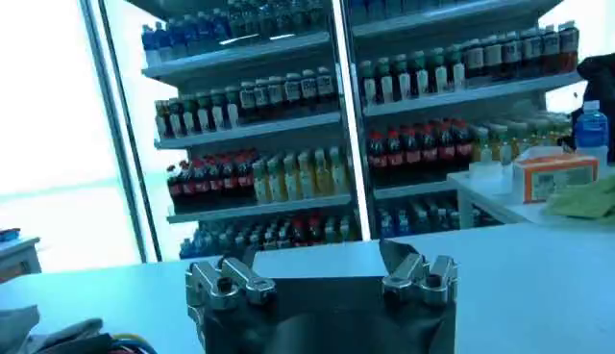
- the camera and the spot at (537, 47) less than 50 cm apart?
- no
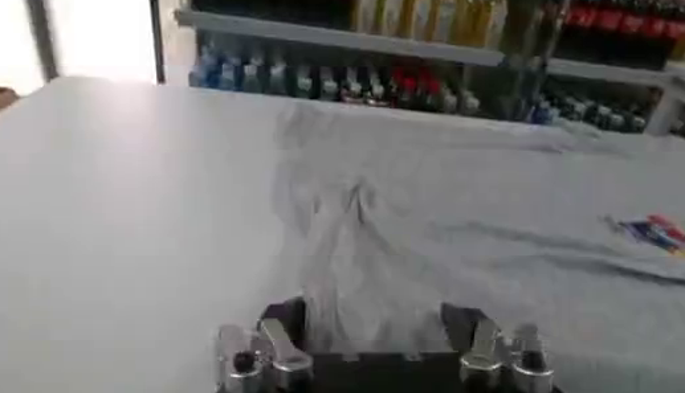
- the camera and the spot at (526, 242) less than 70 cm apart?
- yes
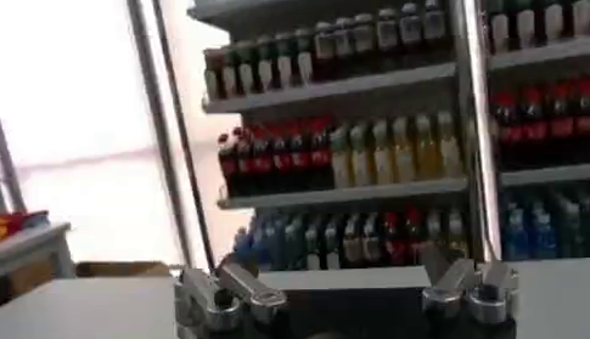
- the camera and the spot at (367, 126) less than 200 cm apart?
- yes
